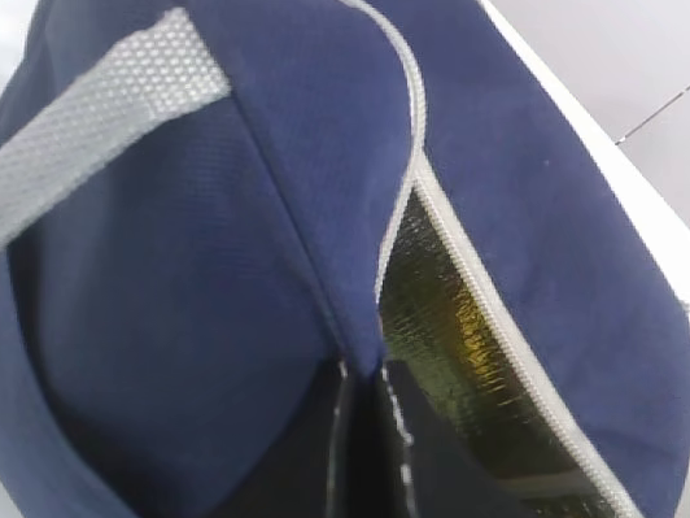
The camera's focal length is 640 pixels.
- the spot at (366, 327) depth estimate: 11 cm
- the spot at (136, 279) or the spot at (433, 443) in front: The spot at (433, 443)
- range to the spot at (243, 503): 7 cm
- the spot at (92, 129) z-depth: 10 cm
